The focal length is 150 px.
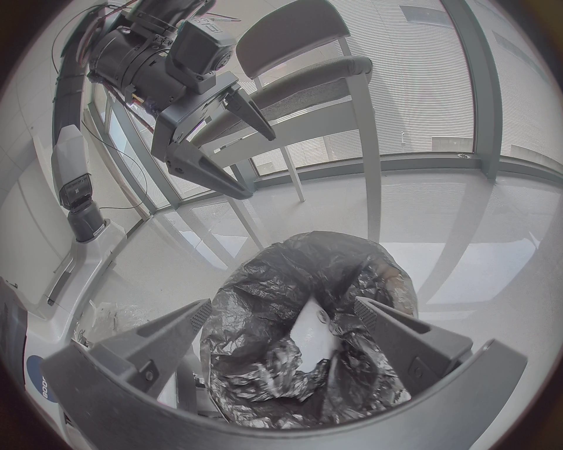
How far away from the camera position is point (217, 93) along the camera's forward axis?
0.097 metres

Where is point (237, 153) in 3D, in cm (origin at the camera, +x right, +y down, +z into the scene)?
(-8.6, -14.0, 27.6)

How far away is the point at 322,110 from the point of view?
0.559 feet

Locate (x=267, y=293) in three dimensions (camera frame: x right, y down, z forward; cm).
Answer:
(-2.2, 10.6, 22.5)

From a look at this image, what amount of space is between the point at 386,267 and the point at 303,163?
92.2cm

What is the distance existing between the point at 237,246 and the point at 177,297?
1.234 feet

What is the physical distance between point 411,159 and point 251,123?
2.697ft

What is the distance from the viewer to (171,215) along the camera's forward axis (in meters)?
1.584

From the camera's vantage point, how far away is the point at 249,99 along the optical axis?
144 mm

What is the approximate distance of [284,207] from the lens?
2.589ft

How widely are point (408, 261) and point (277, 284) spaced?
0.369m

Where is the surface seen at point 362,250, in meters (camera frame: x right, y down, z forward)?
(0.092, 0.028, 0.157)

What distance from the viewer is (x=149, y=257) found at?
0.995 metres

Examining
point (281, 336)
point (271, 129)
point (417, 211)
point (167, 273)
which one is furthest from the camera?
point (167, 273)

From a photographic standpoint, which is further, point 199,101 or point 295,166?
point 295,166

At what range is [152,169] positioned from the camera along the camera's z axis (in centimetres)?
128.6

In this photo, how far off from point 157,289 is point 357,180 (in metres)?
1.227

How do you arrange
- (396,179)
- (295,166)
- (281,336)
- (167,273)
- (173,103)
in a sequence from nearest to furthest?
(173,103) → (281,336) → (396,179) → (167,273) → (295,166)

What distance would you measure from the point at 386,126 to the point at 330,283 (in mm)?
866

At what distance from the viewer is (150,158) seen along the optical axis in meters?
1.228

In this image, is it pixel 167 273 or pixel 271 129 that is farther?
pixel 167 273

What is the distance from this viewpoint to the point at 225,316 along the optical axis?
0.571 feet

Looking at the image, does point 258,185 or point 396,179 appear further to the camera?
point 258,185
